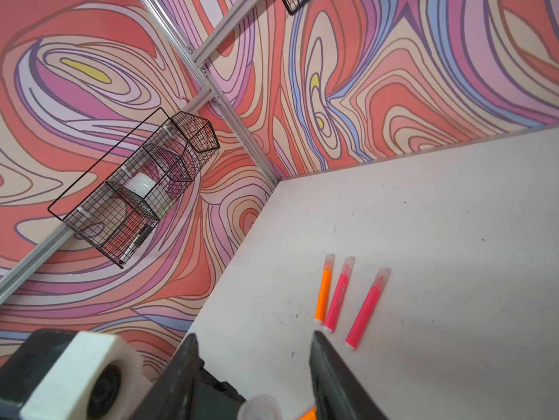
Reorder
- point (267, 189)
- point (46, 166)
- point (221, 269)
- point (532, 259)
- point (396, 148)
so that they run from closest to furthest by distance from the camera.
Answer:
point (532, 259), point (46, 166), point (396, 148), point (221, 269), point (267, 189)

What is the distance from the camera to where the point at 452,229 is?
425 mm

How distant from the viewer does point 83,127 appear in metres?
0.51

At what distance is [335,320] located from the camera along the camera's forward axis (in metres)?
0.41

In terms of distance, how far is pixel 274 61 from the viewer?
62.2 centimetres

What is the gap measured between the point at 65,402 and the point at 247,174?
2.613 ft

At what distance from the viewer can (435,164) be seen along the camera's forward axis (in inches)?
21.21

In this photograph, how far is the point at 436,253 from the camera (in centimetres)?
41.1

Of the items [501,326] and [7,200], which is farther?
[7,200]

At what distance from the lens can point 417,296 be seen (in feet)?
1.25

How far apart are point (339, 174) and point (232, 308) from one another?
1.475 ft

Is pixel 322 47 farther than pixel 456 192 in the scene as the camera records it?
Yes

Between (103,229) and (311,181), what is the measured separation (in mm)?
585

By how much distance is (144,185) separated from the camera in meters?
0.47

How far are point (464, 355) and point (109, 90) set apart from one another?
0.81 meters

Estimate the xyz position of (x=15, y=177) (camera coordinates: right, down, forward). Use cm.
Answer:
(-54.1, -6.3, 42.5)

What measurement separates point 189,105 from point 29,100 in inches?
14.17

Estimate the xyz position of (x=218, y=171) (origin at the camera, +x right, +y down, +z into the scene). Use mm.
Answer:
(-206, -118, 772)

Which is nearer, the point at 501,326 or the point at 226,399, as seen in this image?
the point at 226,399

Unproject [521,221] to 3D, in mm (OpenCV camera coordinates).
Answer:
(341, 15, 382)

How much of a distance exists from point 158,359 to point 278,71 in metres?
0.79

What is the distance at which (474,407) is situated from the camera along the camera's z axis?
0.28 metres

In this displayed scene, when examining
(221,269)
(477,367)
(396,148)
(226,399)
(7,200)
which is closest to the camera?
(226,399)
